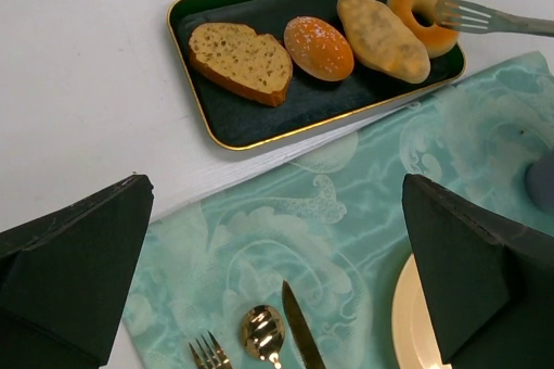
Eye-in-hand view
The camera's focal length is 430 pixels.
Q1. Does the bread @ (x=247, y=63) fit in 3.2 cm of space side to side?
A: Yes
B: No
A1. B

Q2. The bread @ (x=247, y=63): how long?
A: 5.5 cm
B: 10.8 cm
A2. B

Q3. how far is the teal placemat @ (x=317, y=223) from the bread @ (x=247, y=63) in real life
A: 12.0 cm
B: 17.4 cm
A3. B

